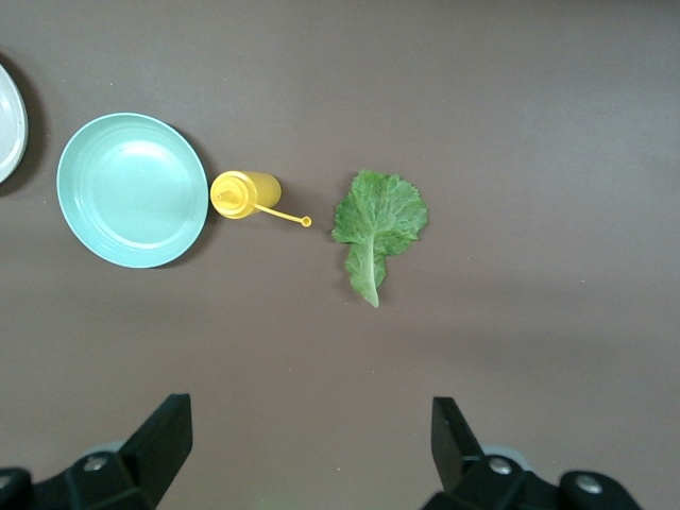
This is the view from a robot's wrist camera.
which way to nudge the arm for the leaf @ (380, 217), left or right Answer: Right
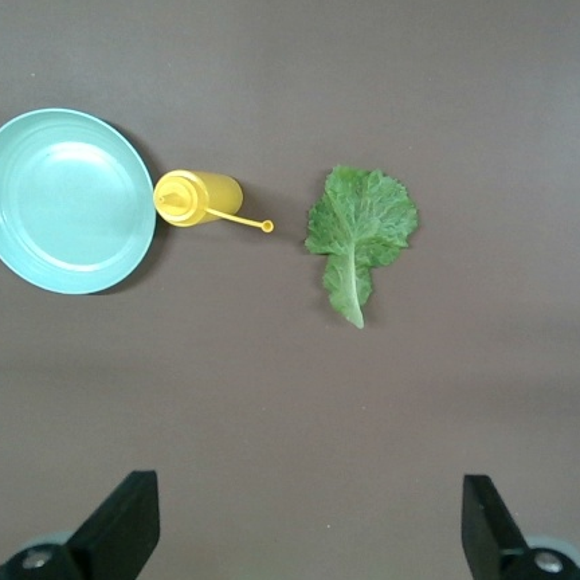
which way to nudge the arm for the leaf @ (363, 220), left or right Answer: Right
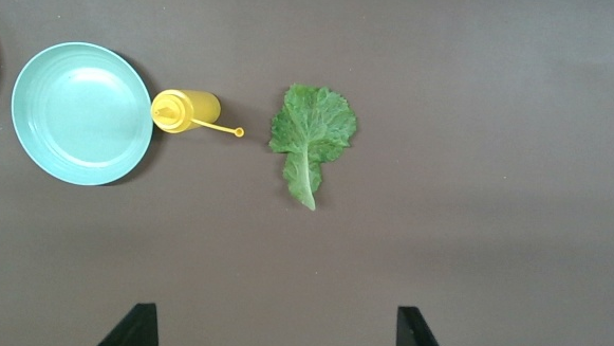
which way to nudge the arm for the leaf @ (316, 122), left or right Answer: Right
